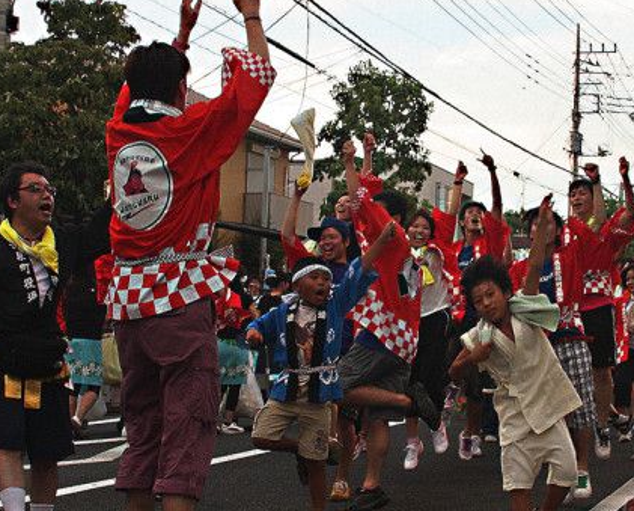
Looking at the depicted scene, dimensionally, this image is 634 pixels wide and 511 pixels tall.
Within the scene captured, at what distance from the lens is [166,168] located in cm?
403

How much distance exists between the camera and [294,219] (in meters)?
6.75

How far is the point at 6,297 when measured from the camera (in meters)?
4.77

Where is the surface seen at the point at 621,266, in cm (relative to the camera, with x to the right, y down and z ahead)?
(312, 11, 1179)

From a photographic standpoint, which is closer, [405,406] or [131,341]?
[131,341]

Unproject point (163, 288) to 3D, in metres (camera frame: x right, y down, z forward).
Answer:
(-0.53, 0.11, 3.98)

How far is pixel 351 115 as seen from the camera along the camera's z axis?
31284mm

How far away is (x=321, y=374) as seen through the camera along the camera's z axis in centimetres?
566

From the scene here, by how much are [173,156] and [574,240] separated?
4562 millimetres

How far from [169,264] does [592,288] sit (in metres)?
5.25

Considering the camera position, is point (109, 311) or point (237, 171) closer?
point (109, 311)

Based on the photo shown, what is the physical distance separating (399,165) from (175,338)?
91.0 feet

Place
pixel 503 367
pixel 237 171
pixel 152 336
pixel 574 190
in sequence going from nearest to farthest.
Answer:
pixel 152 336
pixel 503 367
pixel 574 190
pixel 237 171

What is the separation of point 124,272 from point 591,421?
416cm

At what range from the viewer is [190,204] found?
4.05 meters

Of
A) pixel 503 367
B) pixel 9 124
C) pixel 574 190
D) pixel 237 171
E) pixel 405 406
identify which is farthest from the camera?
pixel 237 171

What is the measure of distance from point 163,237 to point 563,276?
14.6ft

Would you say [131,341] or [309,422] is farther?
[309,422]

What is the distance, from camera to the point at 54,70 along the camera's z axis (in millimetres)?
17743

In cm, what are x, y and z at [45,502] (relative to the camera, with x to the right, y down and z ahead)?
(-113, 103, 479)

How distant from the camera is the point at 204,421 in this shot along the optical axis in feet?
12.9

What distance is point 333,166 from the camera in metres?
32.6

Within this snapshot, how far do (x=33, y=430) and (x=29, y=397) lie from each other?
5.4 inches
